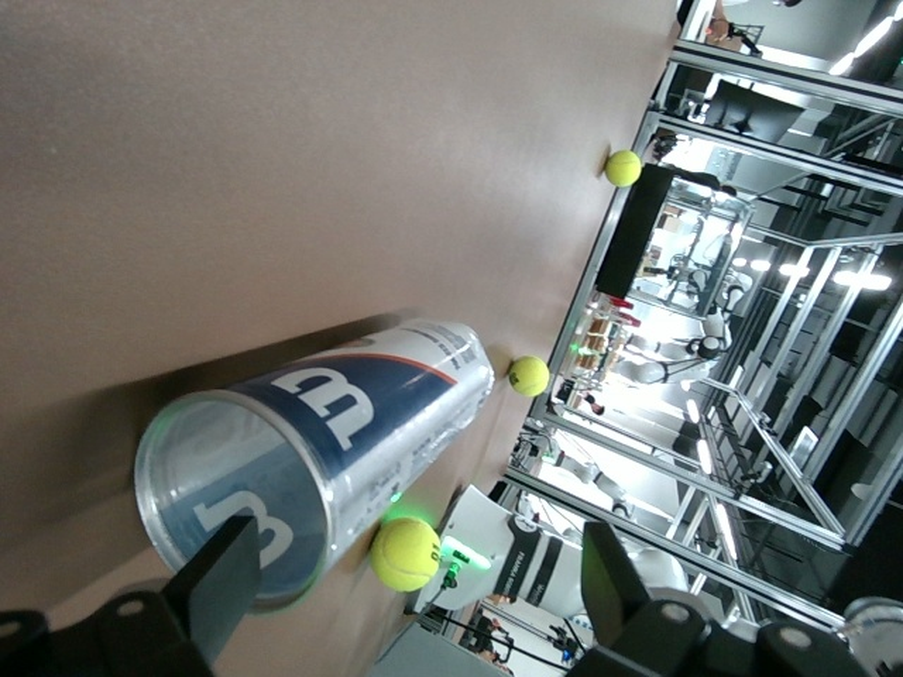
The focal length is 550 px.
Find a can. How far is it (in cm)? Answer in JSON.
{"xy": [305, 447], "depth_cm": 17.3}
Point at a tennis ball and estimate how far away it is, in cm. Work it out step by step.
Location: (405, 543)
Edges: (404, 518), (404, 591)
Apparent size = 591 - 518 = 73 px
Real size ≈ 6.6 cm
Distance = focal length · real size / apparent size = 550 · 6.6 / 73 = 49.7 cm
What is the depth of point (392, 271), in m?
0.317
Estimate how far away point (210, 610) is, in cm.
12.2
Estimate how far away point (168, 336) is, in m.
0.173
